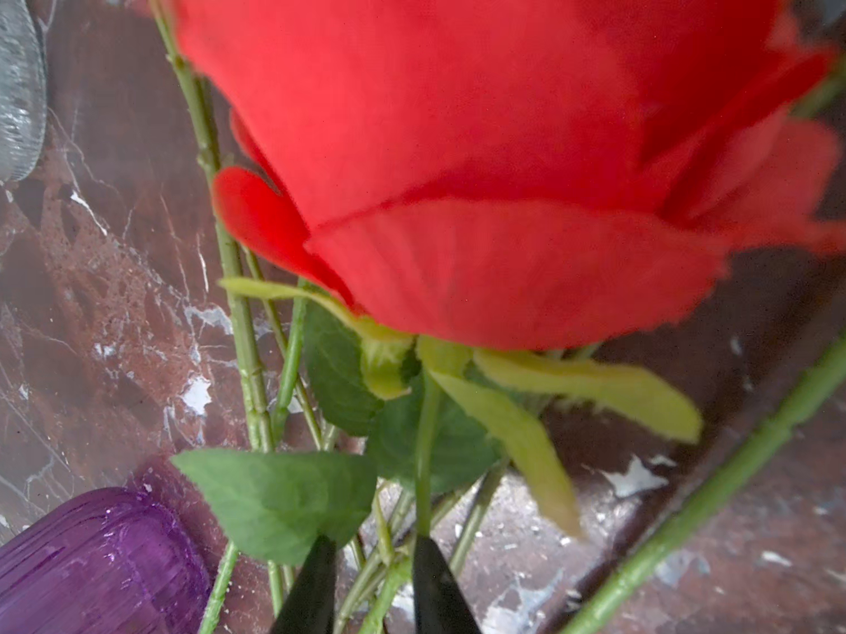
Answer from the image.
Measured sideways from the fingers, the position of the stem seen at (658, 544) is 0.069 metres to the right.
